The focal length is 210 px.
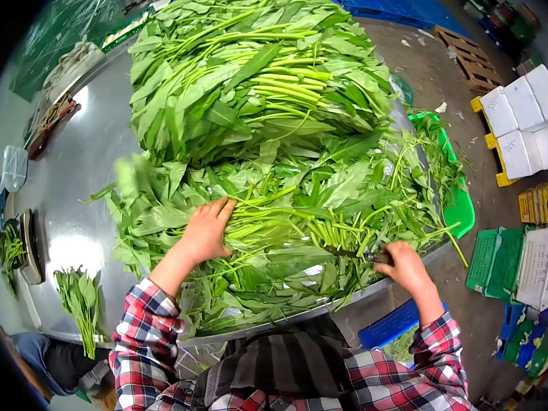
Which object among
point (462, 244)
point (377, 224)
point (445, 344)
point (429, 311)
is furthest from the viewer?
point (462, 244)

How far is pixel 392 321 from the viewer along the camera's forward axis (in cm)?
98.3

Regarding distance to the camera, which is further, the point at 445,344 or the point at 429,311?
the point at 429,311

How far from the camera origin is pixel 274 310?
0.41 m

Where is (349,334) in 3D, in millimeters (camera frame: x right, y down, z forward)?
(471, 855, 1132)

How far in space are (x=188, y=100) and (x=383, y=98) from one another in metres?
0.31

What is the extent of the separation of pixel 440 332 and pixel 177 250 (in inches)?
18.64

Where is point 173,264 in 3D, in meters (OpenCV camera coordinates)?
(-0.158, 0.089, 0.292)

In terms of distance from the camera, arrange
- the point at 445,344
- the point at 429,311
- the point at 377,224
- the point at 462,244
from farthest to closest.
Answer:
1. the point at 462,244
2. the point at 377,224
3. the point at 429,311
4. the point at 445,344

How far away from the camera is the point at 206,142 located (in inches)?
12.91

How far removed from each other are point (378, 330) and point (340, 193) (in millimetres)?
1110

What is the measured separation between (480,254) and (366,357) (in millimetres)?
1683

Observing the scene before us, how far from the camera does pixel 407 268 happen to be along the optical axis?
1.084ft

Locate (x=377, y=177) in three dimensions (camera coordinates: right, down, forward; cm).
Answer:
(22.5, -6.2, 41.9)

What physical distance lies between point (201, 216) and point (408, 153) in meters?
0.51

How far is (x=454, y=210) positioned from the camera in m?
1.06

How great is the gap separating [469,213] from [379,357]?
4.377 feet

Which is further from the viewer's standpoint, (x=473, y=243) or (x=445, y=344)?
(x=473, y=243)

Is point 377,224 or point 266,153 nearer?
point 266,153

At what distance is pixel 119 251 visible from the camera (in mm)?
443

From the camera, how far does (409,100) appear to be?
812mm

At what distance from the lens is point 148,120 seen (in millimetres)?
309

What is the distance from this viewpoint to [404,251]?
358mm
